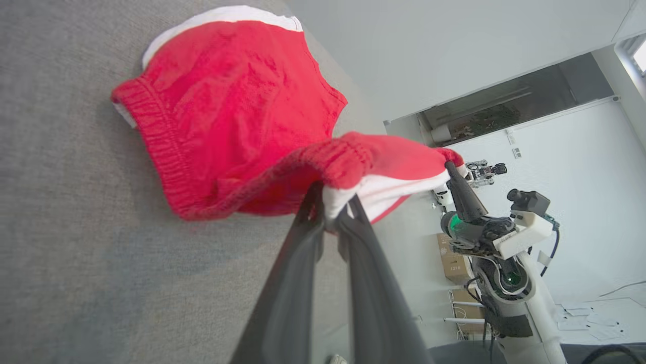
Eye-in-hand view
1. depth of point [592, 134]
~3.046 meters
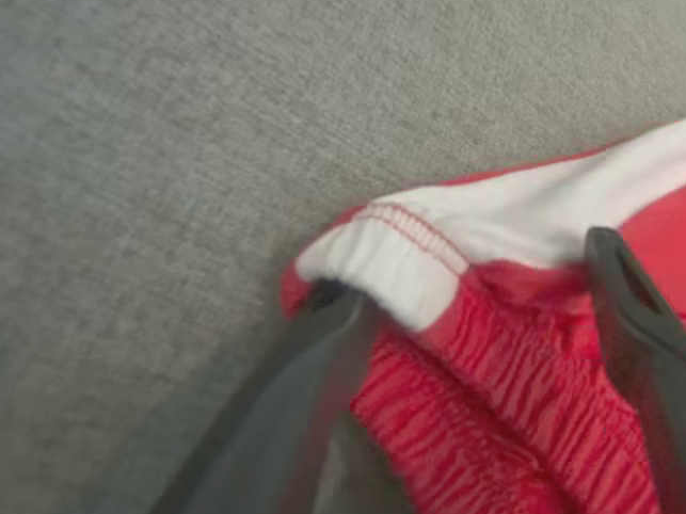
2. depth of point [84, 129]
~0.089 meters
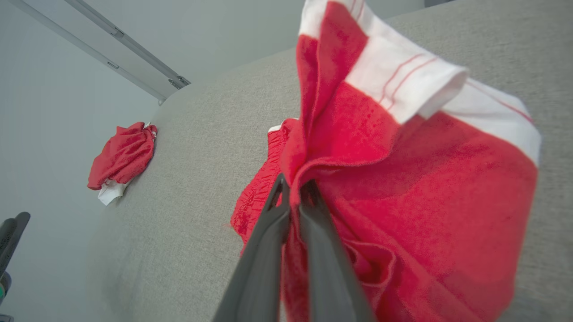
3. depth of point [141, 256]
~0.305 meters
